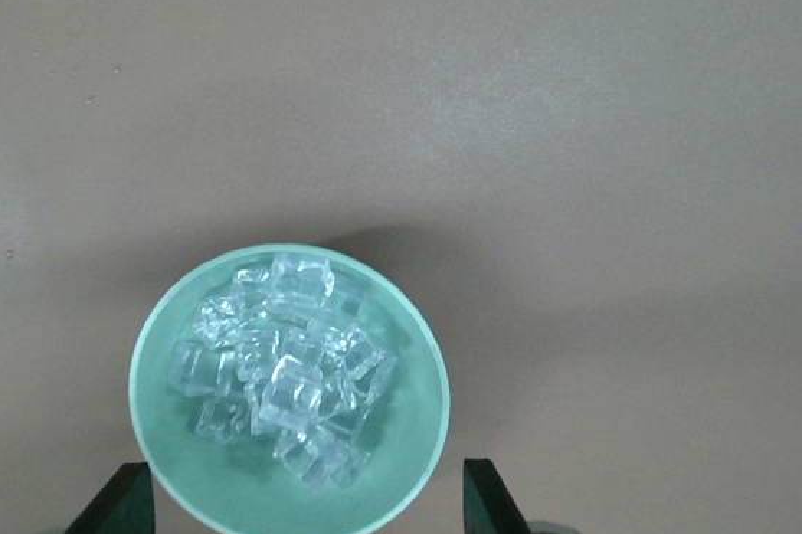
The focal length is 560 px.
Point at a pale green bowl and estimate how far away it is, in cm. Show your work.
Location: (233, 488)
Endpoints: (130, 397), (448, 397)
Size in pixels = 448 - 130 = 318 px
True size: about 13.3 cm
Distance = focal length * true size / size in pixels = 560 * 13.3 / 318 = 23.4 cm
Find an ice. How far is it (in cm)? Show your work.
Location: (291, 395)
Endpoints: (267, 383), (318, 408)
Size in pixels = sqrt((318 - 267)^2 + (408 - 383)^2) = 57 px
True size: about 2.6 cm
Distance = focal length * true size / size in pixels = 560 * 2.6 / 57 = 25.5 cm
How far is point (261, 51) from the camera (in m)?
0.260
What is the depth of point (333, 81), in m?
0.260
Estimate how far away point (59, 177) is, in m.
0.277
